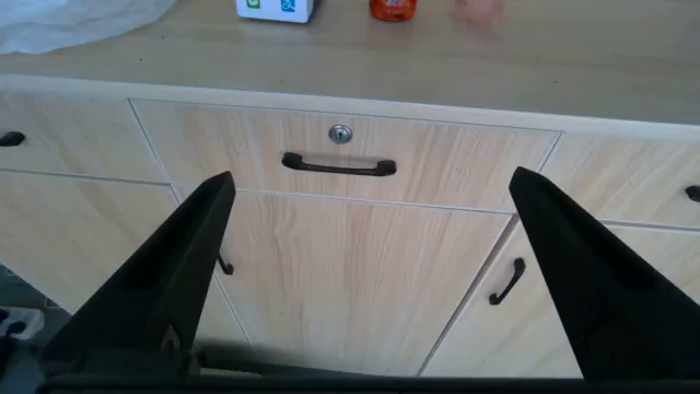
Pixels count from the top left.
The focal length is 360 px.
Query: Which is closest to the camera between the surface at (378, 91) and the drawer fronts at (439, 175)? Reply in plain English.
Result: Of the surface at (378, 91) and the drawer fronts at (439, 175), the shallower in depth is the surface at (378, 91).
Query: i need the depth for the surface at (156, 131)
[metres] Reply in plain English.
Result: The depth of the surface at (156, 131) is 0.361 m.
Query: depth from camera for the surface at (664, 312)
[metres] Reply in plain English.
Result: From the lens, the surface at (664, 312) is about 0.069 m away.
Query: Based on this photo, what's the distance between the surface at (664, 312) and the drawer fronts at (439, 175) (metres)? Reply in plain English.
Result: The straight-line distance between the surface at (664, 312) and the drawer fronts at (439, 175) is 0.319 m.
Query: In this image, which is closer: the surface at (78, 142) or the surface at (289, 102)? Reply in plain English.
Result: Of the surface at (78, 142) and the surface at (289, 102), nearest the camera position is the surface at (289, 102).
